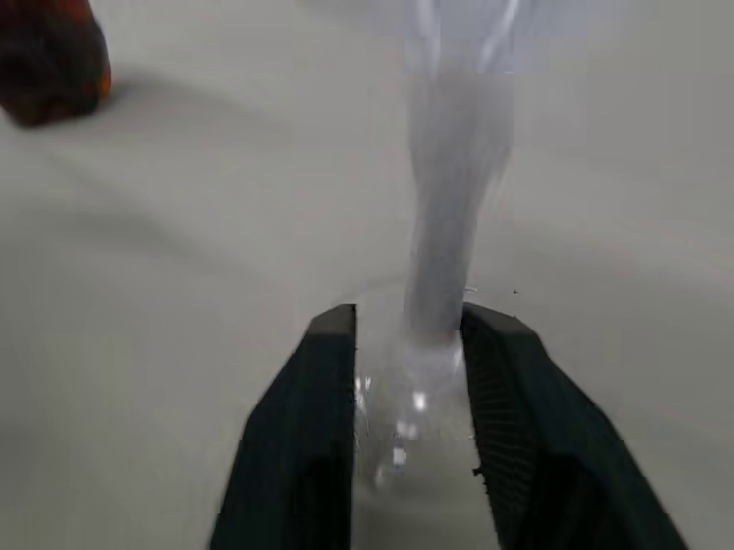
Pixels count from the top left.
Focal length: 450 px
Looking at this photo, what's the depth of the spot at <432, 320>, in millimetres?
Around 101 mm.
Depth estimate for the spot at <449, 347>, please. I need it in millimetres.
Somewhere near 102 mm.
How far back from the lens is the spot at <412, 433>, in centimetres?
Roughly 10.1 cm.
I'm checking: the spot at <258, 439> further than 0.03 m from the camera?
Yes.
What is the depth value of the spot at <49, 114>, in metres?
0.239 m.
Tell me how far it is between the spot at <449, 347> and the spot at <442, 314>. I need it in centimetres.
roughly 0.8 cm
